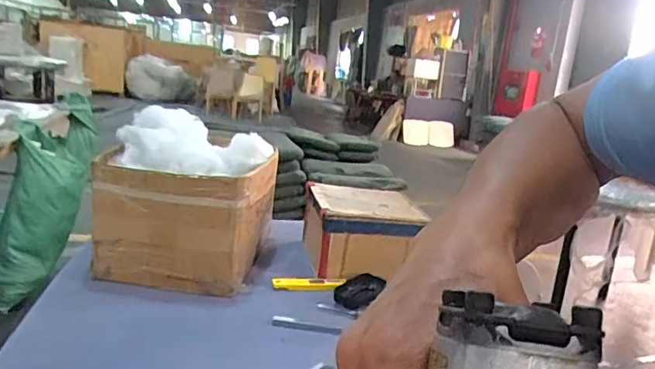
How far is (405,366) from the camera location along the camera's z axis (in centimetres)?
18.0

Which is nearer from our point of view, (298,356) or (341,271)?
(298,356)

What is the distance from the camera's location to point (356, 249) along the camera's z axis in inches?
36.44

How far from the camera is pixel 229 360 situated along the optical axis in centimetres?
67.5

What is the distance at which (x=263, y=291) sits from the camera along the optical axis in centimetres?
86.5

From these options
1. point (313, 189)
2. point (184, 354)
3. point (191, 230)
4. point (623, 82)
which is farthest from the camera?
point (313, 189)

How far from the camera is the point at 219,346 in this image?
2.308ft

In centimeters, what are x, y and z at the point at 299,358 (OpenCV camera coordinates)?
(-3.7, 23.2, 69.9)

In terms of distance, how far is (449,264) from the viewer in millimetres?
216

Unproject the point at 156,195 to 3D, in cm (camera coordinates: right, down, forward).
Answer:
(-26.1, 1.7, 80.4)

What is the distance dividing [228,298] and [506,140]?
595 millimetres

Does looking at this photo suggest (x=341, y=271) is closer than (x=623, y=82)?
No

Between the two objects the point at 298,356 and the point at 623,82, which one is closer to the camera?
the point at 623,82

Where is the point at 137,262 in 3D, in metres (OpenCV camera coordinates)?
(-0.304, 0.125, 0.843)

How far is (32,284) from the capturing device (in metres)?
2.348

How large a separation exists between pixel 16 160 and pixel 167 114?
57.78 inches

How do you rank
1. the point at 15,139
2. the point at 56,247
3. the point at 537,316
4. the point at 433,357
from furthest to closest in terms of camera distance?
the point at 56,247 > the point at 15,139 > the point at 433,357 > the point at 537,316

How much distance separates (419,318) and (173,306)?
664 millimetres

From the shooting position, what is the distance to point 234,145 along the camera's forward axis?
937 millimetres

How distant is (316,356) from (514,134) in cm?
46.4

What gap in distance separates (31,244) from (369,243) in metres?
1.922

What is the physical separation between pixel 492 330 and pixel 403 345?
0.158 feet

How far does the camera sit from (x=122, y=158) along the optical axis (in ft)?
2.786
